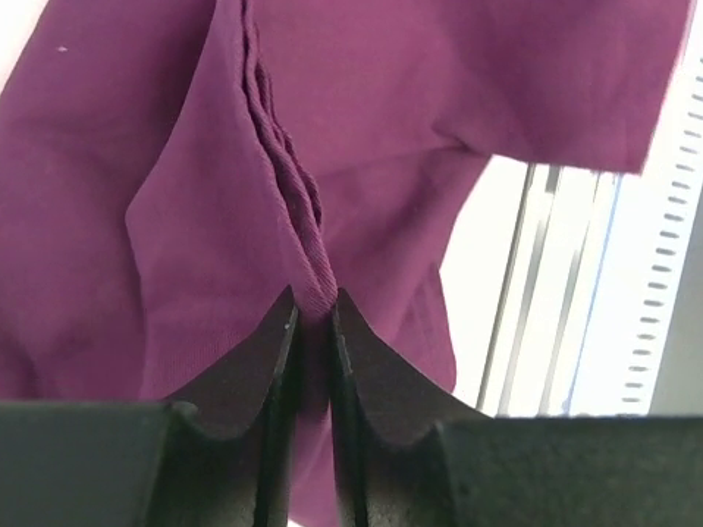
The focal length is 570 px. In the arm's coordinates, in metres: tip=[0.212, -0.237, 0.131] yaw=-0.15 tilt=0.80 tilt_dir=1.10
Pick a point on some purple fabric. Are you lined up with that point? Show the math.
Purple fabric: pixel (370, 34)
Going straight down, the gripper lands at: (233, 244)
Offset right in the picture ≈ 0.041 m
Offset up in the picture ≈ 0.086 m
Picture right, in the arm's axes = (cos(yaw), sin(yaw)) = (cos(-0.15), sin(-0.15)) = (0.989, -0.149)
Picture up, in the arm's axes = (-sin(yaw), cos(yaw)) = (0.149, 0.989)
Move = offset right * picture right + offset up * picture up = 0.041 * (0.989, -0.149) + 0.086 * (0.149, 0.989) = (0.053, 0.079) m
New position = tip + move = (0.212, -0.237) + (0.053, 0.079) = (0.265, -0.158) m
Distance to move = sqrt(0.053^2 + 0.079^2) = 0.095 m
Lined up (within 0.02 m)? 0.095 >= 0.02, so no
